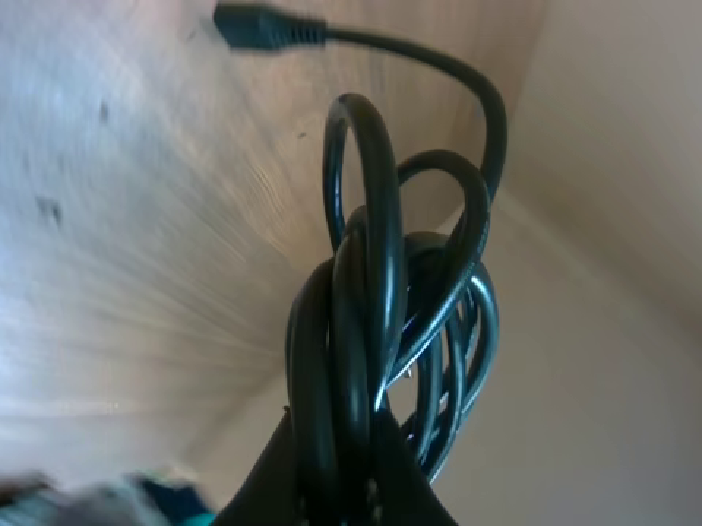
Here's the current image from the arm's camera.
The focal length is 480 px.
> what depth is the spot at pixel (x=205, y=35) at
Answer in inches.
Roughly 9.4 in
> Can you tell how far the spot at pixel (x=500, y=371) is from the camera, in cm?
Roughly 82.9 cm
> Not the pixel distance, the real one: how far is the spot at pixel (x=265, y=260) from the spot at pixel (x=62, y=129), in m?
Roughly 0.267 m
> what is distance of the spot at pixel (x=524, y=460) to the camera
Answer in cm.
Roughly 78.9 cm
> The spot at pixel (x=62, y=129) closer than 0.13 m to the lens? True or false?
False
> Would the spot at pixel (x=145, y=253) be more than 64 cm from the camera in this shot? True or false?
False
